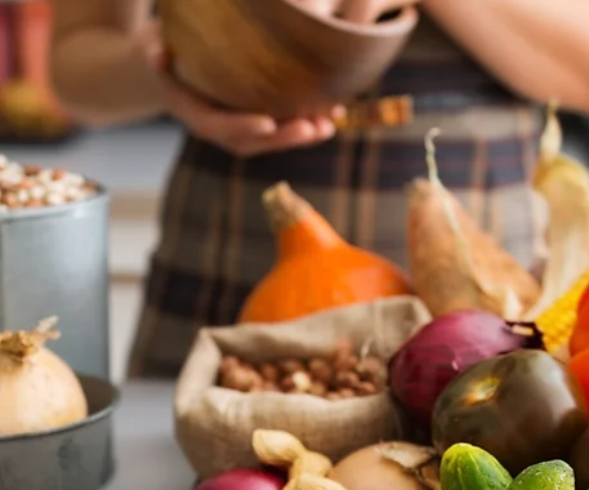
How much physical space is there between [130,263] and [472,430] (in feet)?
5.11

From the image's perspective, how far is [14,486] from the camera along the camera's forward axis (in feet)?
2.16

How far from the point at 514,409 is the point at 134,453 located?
383 mm

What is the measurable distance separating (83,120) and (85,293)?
1.94 feet

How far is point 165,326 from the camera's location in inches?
50.0

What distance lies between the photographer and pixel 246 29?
2.63 feet

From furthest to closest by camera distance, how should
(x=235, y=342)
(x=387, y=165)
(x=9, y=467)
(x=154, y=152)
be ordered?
(x=154, y=152), (x=387, y=165), (x=235, y=342), (x=9, y=467)

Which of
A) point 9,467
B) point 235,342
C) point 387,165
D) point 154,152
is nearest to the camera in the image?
point 9,467

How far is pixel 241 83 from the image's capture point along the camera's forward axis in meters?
0.84

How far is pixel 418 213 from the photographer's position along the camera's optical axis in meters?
0.85

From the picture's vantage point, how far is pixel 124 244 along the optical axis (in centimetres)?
211

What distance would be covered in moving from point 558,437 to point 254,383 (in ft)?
0.75

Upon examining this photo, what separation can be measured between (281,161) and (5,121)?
54.6 inches

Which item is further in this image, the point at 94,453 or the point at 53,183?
the point at 53,183

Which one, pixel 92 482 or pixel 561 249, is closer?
pixel 92 482

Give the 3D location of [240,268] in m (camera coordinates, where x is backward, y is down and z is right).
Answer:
(-1.25, 0.02, -0.05)

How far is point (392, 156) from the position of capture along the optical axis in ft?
4.01

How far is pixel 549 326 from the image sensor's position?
0.77m

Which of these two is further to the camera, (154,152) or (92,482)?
(154,152)

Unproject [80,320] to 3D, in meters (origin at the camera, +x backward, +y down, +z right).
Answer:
(-0.83, 0.05, -0.13)

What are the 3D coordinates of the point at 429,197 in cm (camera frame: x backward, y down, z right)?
(-85, -3, 8)

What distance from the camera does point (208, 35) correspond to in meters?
0.82

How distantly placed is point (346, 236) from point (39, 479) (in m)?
0.61
